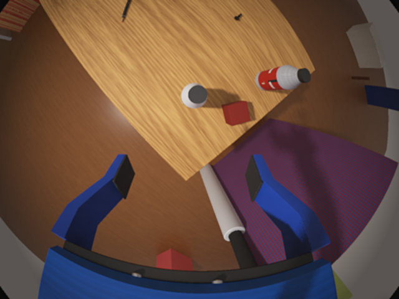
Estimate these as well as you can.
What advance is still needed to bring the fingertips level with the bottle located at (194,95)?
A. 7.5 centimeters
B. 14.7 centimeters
B.
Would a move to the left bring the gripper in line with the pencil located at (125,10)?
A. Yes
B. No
A.
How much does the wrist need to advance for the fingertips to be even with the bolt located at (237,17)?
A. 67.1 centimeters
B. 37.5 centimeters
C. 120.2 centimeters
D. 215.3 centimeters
B.
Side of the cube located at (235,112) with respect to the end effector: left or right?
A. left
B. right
B.
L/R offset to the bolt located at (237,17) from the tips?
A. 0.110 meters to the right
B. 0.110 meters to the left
A.
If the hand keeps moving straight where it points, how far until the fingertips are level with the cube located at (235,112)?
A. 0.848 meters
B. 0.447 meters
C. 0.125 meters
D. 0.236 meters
D.
